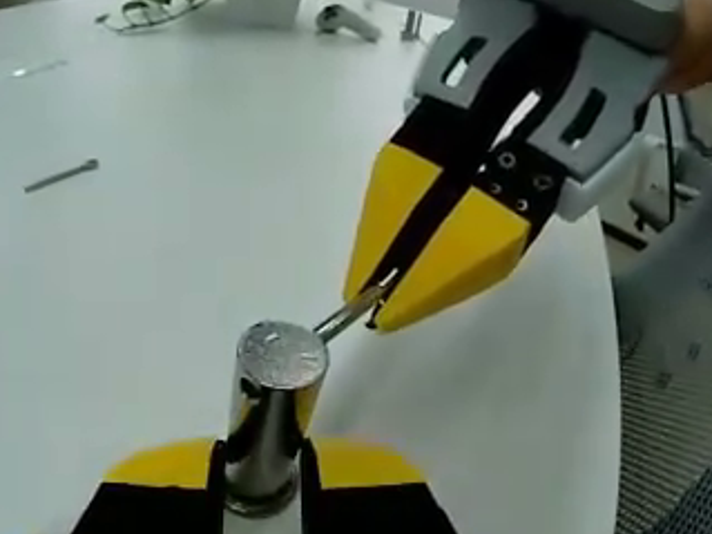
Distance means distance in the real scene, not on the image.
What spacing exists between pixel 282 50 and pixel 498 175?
0.57 metres

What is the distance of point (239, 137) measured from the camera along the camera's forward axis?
1.112 feet

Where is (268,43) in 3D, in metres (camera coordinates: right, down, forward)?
(-0.119, -0.332, 0.642)

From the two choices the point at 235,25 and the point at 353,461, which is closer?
the point at 353,461

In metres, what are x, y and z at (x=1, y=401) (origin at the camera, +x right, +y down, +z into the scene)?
(-0.119, 0.050, 0.126)

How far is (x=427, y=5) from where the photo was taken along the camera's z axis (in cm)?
210.1

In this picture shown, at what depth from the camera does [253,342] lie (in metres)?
0.10

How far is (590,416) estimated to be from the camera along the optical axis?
0.19m

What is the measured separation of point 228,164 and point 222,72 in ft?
0.78

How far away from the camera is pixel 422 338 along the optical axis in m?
0.21

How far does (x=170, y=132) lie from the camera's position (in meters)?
0.32

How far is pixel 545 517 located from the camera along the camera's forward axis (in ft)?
0.48

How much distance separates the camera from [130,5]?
559mm

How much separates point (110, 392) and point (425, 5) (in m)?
2.41

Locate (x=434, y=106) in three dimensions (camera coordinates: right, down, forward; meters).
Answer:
(0.027, -0.051, 0.146)

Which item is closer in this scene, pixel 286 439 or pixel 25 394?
pixel 286 439

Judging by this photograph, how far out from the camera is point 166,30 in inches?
25.18

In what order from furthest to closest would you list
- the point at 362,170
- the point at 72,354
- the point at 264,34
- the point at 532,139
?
1. the point at 264,34
2. the point at 362,170
3. the point at 72,354
4. the point at 532,139

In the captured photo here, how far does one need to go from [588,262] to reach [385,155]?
0.744 ft

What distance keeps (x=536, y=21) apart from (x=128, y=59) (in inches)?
19.45

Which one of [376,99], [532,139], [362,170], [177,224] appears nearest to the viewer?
[532,139]
